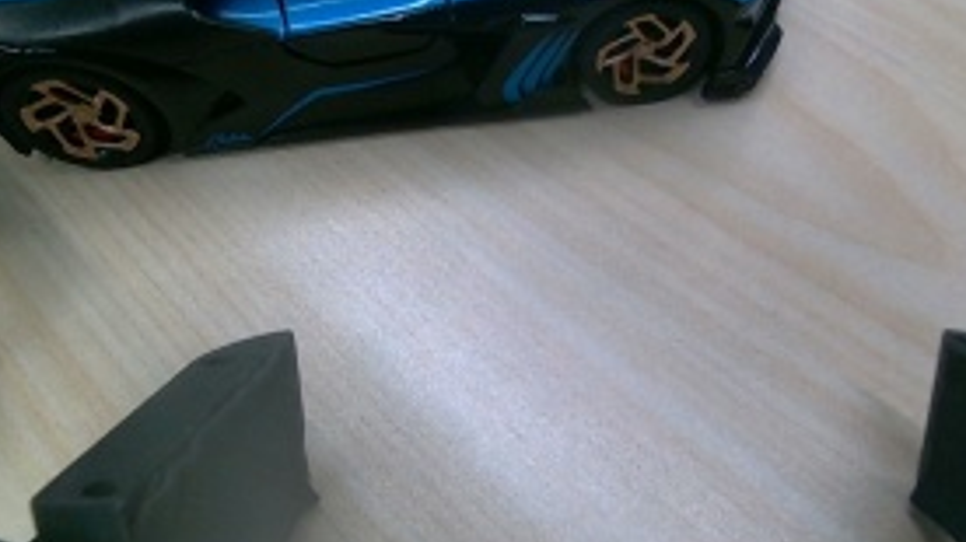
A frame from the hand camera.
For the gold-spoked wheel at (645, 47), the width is 0.8 inches.
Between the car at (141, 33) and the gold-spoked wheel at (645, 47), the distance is 3.0 inches.
